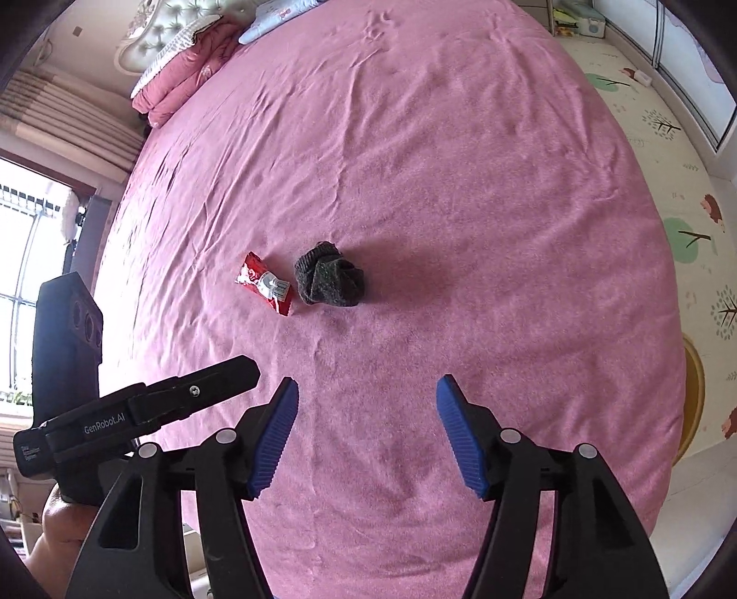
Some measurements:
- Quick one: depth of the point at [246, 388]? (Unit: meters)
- ~0.136 meters
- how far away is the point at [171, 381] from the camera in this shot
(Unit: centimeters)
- ~10.4 centimeters
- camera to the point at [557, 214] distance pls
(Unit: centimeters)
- ~21.0 centimeters
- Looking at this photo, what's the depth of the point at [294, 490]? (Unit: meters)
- ~0.271 meters
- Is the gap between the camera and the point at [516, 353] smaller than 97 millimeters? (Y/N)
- N
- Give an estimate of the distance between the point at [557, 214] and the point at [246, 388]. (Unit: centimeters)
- ~28.4 centimeters
